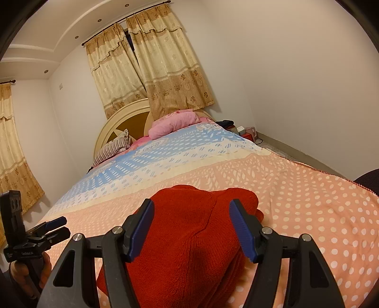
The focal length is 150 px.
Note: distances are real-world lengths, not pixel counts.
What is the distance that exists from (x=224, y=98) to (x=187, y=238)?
206.1cm

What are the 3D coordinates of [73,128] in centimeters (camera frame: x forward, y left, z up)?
(186.4, 202.1, 60.0)

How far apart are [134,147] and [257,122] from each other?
1695 mm

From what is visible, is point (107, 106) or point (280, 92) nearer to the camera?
point (280, 92)

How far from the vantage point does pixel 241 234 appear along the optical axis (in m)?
0.08

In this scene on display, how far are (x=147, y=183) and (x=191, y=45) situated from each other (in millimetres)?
2053

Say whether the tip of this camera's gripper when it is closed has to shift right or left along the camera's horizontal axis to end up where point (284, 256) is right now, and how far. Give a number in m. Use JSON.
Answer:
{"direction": "right", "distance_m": 0.050}

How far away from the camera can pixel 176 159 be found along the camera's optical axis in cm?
63.9

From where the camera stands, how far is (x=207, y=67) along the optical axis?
1720 mm

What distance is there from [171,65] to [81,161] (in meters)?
2.17

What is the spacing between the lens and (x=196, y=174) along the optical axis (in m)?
0.45

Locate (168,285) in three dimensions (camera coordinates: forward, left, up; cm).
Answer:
(9.5, 2.0, -11.1)

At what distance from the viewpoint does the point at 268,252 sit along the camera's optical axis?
5.2 cm

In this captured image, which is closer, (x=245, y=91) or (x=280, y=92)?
(x=280, y=92)

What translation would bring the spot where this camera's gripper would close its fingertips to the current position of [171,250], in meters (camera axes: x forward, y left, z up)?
(0.007, 0.022, -0.058)

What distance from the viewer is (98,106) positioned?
1797 mm

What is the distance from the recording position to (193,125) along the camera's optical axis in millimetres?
1410

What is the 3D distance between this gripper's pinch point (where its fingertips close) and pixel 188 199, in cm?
9.0

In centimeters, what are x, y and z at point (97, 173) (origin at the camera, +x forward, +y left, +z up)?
(114.8, 86.8, -10.2)

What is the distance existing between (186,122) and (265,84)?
99.1 cm

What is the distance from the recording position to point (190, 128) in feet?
4.24

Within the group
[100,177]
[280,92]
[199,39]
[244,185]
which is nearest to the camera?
[244,185]

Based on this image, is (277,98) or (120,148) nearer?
(277,98)

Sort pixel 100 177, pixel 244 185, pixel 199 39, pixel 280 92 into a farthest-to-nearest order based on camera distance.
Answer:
1. pixel 199 39
2. pixel 280 92
3. pixel 100 177
4. pixel 244 185

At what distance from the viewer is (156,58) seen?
1.58 metres

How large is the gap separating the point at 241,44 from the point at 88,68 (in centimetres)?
227.1

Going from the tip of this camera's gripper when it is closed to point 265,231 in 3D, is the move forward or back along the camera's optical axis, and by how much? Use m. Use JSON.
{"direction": "back", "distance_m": 0.063}
